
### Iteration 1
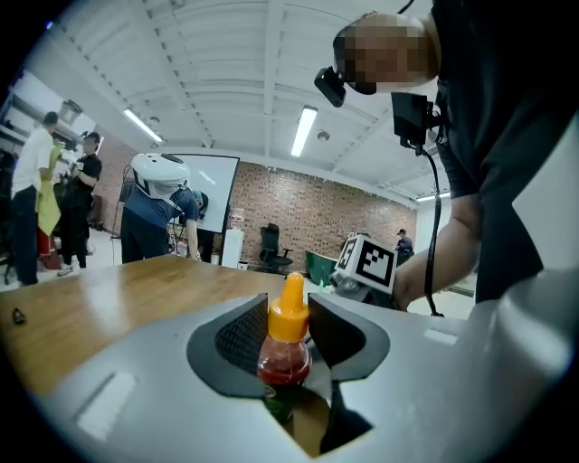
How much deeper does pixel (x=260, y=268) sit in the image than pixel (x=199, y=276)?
It's 8.5 feet farther away.

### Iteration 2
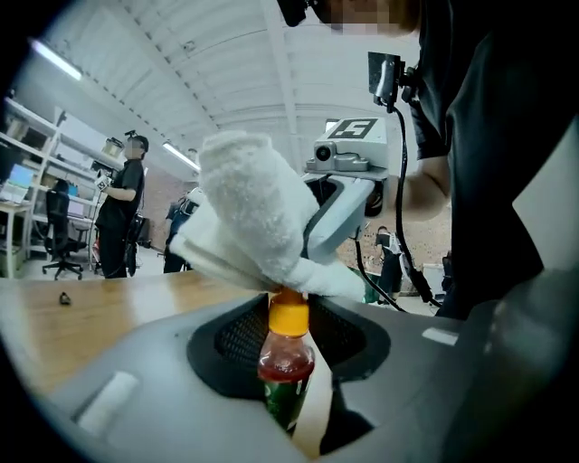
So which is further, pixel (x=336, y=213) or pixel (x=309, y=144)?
I'd go with pixel (x=309, y=144).
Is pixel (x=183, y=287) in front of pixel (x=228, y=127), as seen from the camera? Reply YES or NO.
YES.
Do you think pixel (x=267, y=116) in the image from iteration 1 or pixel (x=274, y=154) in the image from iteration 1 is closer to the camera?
Closer: pixel (x=267, y=116) in the image from iteration 1
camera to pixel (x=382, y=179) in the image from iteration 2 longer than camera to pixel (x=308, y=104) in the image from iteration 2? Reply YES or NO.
NO.
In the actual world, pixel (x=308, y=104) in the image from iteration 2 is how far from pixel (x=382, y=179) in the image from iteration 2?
Best guess: 8.0 feet.
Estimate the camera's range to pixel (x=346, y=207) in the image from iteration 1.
11.9 feet or so.
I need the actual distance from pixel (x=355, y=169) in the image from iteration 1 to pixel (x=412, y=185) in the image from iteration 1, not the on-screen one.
approx 6.5 feet
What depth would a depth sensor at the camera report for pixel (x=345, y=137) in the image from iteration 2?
It's roughly 0.5 feet from the lens.
